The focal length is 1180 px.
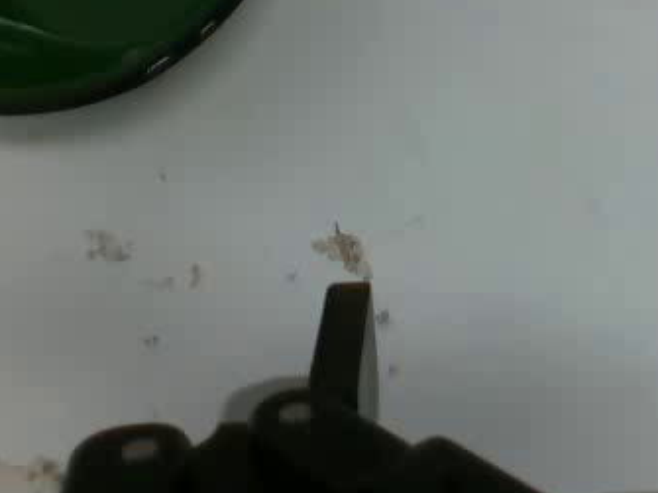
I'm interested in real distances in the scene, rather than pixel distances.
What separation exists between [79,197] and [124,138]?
0.073 feet

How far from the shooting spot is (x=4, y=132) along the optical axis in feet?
1.243

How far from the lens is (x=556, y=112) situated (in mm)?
340

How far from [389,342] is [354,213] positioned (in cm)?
4.0

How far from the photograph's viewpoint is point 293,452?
0.128 m

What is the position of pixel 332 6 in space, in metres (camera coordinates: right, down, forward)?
(0.001, -0.074, 0.362)

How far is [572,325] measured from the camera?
329 millimetres

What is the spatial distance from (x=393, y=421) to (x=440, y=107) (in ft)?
0.302

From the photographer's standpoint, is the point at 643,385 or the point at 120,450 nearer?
the point at 120,450

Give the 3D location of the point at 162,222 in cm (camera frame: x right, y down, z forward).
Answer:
(-5.0, -0.7, 36.2)

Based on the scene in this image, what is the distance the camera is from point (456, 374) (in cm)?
33.4

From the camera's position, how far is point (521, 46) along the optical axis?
1.136 feet

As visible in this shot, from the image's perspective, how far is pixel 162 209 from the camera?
363 millimetres

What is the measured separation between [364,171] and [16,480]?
0.436 ft

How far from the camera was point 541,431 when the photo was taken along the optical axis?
0.326 meters

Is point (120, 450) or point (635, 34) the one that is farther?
point (635, 34)

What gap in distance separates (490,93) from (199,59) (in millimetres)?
91

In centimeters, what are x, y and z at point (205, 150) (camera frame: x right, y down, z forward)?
(-3.7, -2.9, 36.3)

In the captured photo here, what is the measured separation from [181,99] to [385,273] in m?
0.085

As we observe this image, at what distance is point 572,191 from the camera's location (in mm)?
335
